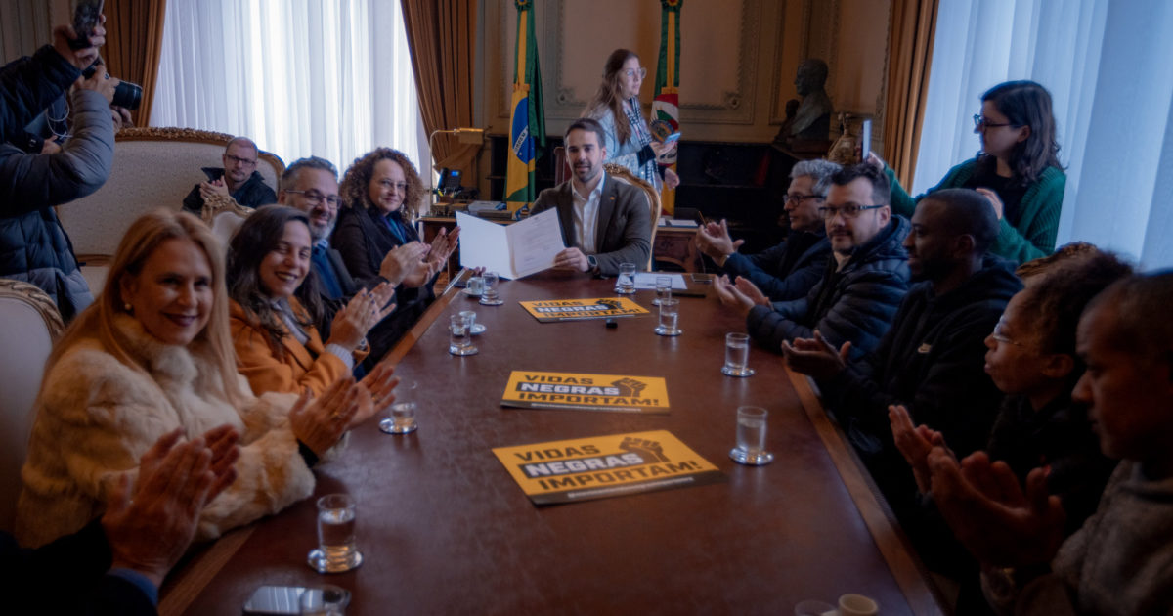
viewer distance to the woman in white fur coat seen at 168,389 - 1.8m.
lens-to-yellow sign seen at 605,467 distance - 1.8m.
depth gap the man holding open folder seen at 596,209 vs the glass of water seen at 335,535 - 2.7m.
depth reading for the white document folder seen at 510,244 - 3.7m.
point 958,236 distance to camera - 2.3m.
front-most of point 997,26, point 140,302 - Point 140,302.
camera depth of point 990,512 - 1.5m.
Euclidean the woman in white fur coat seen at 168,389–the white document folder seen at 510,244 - 2.1m.
